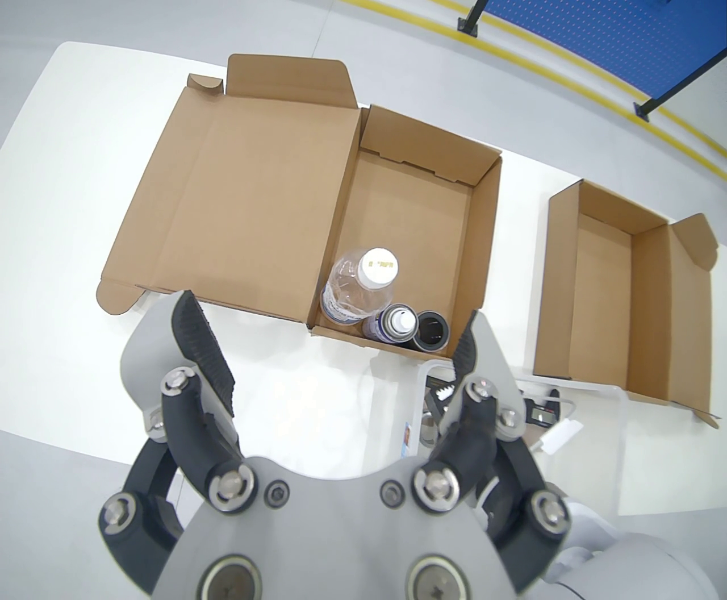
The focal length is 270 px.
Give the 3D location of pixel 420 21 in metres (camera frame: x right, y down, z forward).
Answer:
(0.470, -1.752, 1.570)

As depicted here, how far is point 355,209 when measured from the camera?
1.359 ft

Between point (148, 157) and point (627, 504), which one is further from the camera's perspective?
point (627, 504)

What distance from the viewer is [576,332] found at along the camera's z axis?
1.457ft

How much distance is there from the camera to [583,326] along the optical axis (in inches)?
17.65

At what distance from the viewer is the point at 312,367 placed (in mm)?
375

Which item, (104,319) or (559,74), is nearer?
(104,319)

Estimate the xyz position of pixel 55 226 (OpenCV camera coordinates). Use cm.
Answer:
(-40.3, -10.7, 35.0)

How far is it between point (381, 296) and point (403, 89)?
1698mm

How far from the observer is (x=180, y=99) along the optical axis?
15.13 inches

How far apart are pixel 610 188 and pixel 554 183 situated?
1.768 m

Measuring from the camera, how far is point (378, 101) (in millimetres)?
1406

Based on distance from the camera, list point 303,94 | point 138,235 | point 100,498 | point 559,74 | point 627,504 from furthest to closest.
point 559,74 > point 100,498 > point 627,504 > point 303,94 > point 138,235

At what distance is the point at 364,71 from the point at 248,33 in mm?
628

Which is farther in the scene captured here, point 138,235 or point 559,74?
point 559,74

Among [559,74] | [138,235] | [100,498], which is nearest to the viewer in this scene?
[138,235]

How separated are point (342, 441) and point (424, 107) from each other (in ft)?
5.662

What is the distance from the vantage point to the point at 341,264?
10.48 inches

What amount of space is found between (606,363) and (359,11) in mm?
2153

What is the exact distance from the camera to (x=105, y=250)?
35.7 cm

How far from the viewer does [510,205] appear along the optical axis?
463 mm

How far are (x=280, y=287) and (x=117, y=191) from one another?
0.944 feet

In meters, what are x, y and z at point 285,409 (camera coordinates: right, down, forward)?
(-0.079, 0.142, 0.362)
